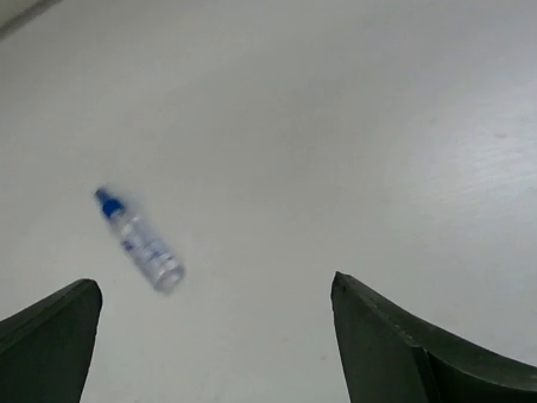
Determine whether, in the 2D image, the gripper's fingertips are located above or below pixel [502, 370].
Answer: above
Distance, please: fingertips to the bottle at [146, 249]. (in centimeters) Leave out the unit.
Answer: 32.1
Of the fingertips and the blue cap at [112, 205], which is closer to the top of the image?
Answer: the blue cap at [112, 205]
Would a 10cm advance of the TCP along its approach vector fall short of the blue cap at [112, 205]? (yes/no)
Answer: yes
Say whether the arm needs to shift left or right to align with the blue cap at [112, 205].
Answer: left
